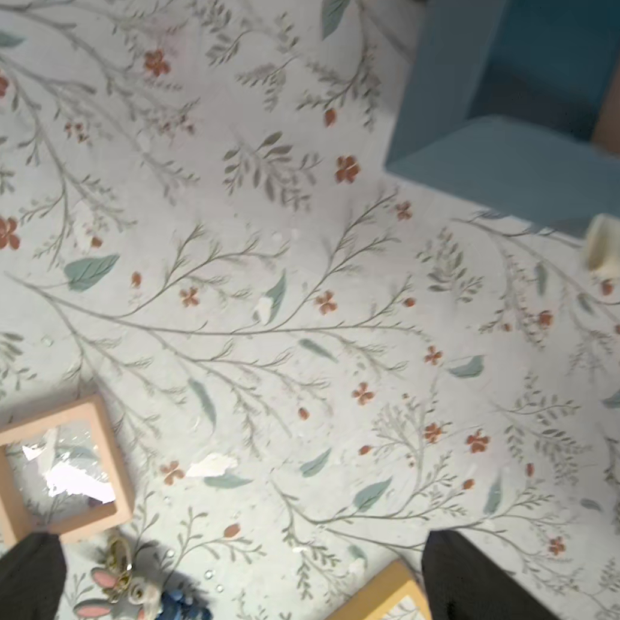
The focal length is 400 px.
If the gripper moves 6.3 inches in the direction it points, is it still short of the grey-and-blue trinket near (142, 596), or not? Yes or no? no
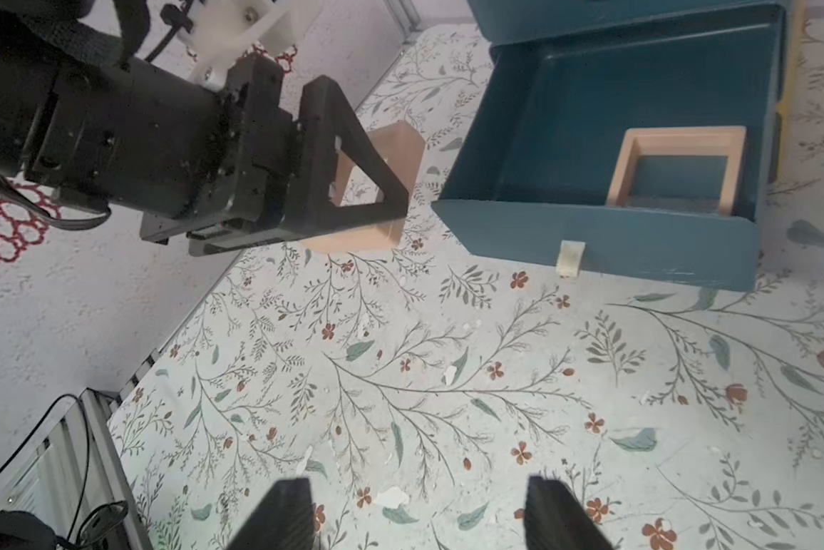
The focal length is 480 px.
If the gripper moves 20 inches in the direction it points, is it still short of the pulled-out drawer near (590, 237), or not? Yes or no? no
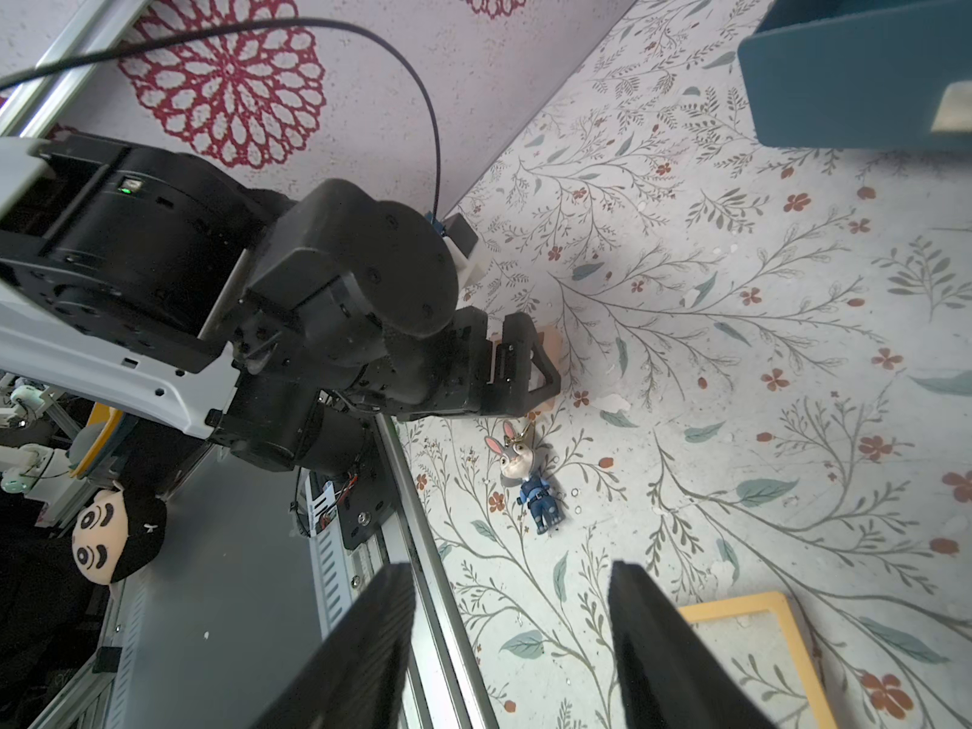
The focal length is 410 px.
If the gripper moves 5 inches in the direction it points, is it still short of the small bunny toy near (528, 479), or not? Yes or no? yes
